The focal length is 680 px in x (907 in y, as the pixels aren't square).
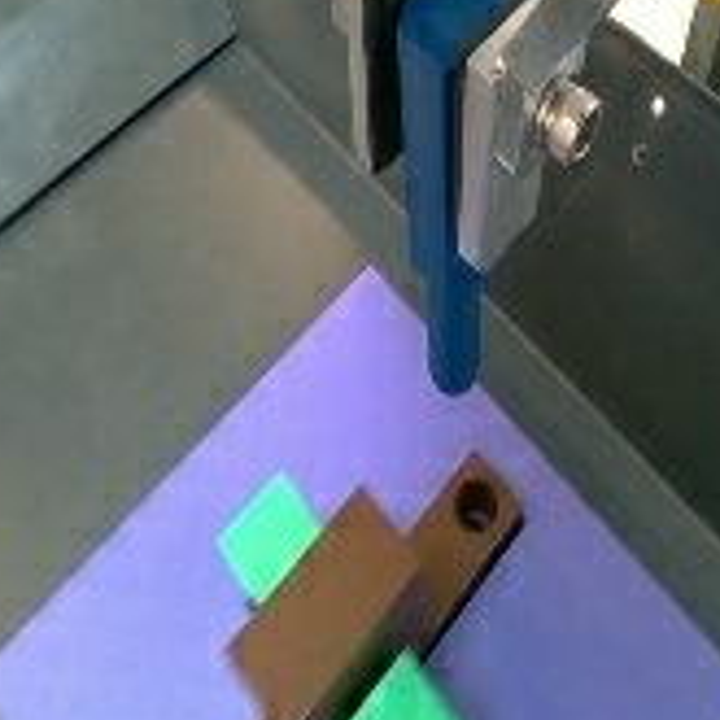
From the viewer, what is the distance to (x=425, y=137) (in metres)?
0.134

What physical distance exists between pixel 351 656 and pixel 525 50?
156mm

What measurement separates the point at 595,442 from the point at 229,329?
8.83 inches

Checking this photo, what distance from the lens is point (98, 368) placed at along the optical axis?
42.7 cm

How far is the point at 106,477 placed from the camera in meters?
0.398

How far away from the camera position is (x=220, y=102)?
1.662 feet

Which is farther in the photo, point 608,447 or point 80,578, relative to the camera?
point 608,447

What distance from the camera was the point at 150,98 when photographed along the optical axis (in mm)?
508

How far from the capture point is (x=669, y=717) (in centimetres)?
26.7

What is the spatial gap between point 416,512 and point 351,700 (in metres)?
0.087

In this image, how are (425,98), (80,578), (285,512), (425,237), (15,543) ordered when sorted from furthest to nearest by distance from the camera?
(15,543) > (80,578) > (285,512) > (425,237) > (425,98)

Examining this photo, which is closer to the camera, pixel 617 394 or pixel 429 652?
pixel 429 652

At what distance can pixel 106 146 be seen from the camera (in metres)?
0.502

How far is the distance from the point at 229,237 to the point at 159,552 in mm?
187

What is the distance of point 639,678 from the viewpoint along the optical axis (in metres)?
0.275

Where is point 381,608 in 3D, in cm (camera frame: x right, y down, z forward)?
(0.7, 5.9, 21.9)

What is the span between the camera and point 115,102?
49.9cm

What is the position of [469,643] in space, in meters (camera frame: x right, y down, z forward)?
(0.046, 0.089, 0.288)

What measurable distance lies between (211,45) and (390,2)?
0.430m

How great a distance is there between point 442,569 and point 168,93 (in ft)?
1.183

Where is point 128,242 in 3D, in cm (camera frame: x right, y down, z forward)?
(-15.4, -6.0, 46.3)

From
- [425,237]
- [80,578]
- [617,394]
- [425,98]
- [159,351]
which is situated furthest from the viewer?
[159,351]

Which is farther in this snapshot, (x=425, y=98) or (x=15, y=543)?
(x=15, y=543)
